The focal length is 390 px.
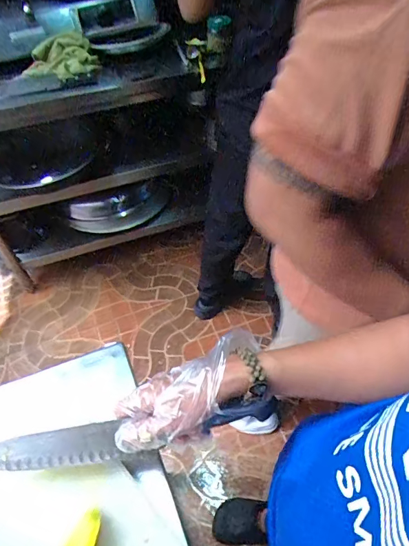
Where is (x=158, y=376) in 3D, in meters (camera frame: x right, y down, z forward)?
(-0.048, 0.106, 0.403)

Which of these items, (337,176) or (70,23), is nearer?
(337,176)

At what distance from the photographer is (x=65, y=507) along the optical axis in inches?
15.73

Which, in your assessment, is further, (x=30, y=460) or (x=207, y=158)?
(x=207, y=158)

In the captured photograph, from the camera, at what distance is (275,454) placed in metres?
1.177

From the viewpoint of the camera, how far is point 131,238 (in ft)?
4.937

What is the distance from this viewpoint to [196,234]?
152.1cm

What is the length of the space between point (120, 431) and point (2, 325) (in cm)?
122.8

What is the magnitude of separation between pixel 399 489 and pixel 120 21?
1.115 meters

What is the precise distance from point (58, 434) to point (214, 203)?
1102mm

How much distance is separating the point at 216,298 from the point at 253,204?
1.071 m

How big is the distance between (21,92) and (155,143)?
1.194ft

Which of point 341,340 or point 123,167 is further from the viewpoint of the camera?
point 123,167

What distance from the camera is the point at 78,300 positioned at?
1480 millimetres

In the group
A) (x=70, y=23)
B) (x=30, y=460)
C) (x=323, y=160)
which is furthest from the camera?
(x=70, y=23)

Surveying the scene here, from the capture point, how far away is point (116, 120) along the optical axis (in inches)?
41.42

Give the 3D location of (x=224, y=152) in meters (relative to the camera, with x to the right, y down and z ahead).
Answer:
(0.060, -0.355, 1.157)

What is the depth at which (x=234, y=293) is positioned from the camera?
4.863ft

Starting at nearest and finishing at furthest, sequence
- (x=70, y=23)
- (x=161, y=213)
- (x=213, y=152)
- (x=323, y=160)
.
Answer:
(x=323, y=160) → (x=70, y=23) → (x=213, y=152) → (x=161, y=213)

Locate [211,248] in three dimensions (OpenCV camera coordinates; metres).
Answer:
(0.026, -0.096, 1.551)

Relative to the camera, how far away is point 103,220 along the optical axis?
1.410m

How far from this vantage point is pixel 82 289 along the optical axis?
150.4 cm

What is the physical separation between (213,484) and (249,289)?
26.09 inches
